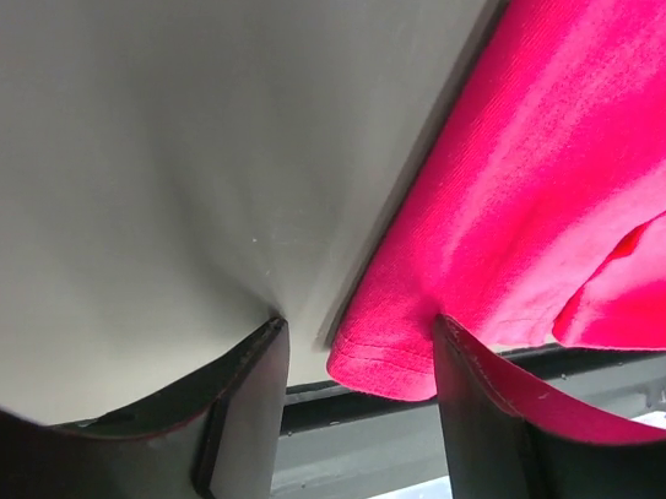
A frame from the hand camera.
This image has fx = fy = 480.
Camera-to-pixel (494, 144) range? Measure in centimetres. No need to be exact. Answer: 12 centimeters.
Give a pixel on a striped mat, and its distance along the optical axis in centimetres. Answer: Not visible.
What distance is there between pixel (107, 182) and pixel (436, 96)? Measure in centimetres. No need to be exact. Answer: 7 centimeters.
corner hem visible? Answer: Yes.
